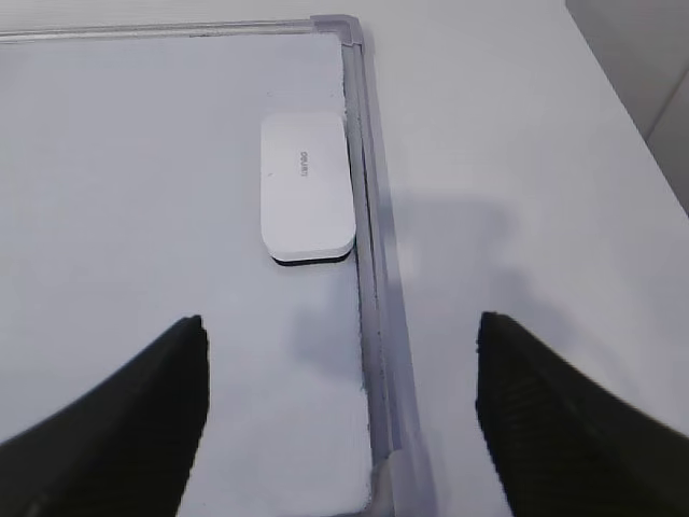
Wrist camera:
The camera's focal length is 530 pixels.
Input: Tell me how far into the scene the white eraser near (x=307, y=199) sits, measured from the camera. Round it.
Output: 36 centimeters from the camera.
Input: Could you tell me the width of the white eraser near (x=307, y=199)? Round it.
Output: Looks like 6 centimeters.
